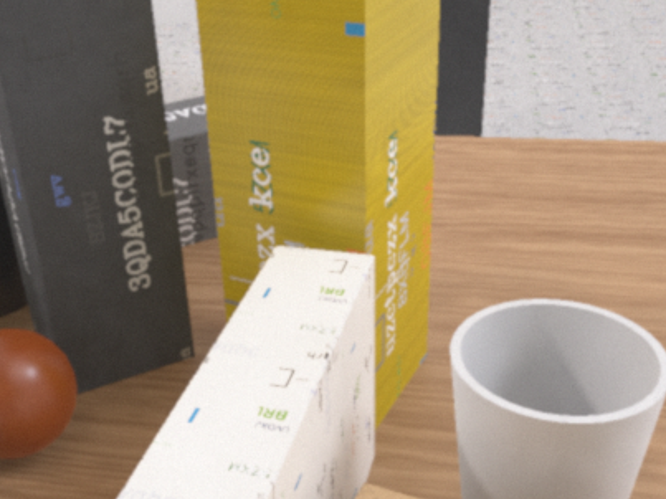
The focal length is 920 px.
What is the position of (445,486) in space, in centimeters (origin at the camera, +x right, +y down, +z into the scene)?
(4.6, 9.7, 37.8)

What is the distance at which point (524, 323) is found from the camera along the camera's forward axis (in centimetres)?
32.4

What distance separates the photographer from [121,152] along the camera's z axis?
393 millimetres

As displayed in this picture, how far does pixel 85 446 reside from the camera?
40.1 cm

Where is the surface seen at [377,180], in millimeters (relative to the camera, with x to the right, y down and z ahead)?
(17, -26, 351)

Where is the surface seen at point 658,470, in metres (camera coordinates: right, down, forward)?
(0.133, 0.090, 0.387)

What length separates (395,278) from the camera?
39.2 centimetres

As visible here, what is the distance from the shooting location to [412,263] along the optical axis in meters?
0.408

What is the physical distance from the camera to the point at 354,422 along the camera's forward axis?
34.2 centimetres

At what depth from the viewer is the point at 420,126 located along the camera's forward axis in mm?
382

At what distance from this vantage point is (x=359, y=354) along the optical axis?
337 mm

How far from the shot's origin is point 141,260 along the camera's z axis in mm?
420
